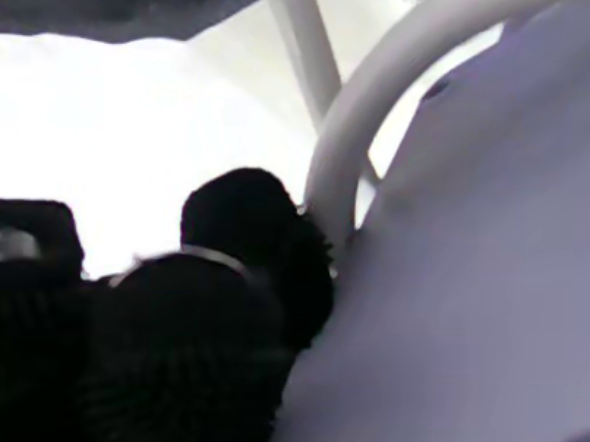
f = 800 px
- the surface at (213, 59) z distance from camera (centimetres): 76
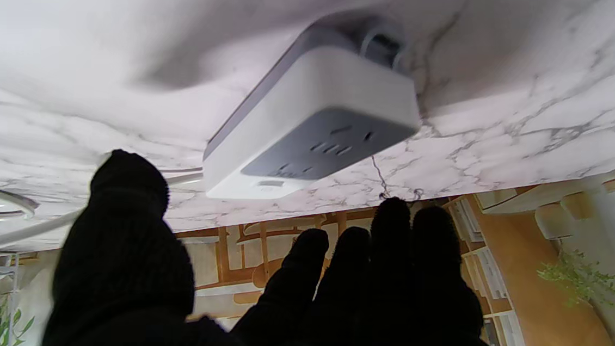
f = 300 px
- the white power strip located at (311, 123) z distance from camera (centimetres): 9
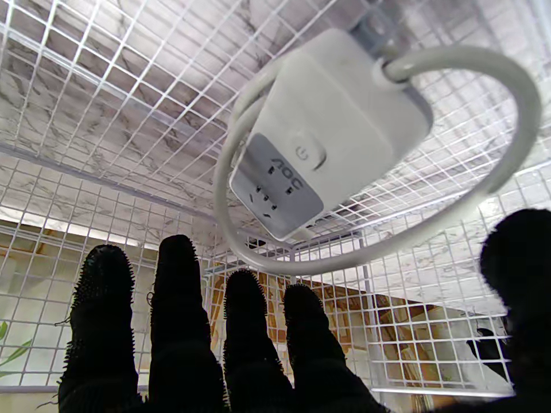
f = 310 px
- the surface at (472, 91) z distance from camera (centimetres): 19
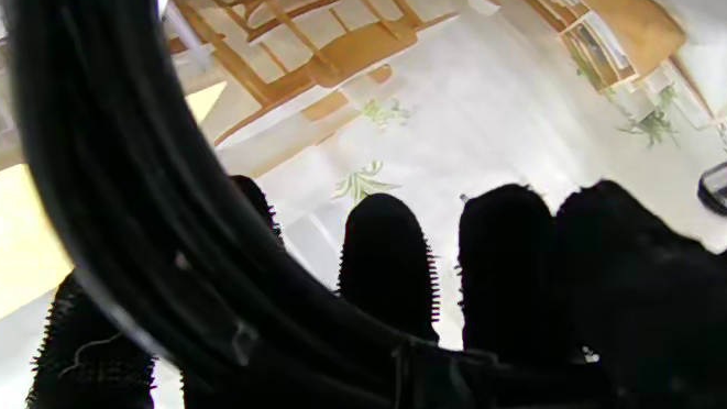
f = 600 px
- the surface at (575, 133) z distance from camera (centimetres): 87
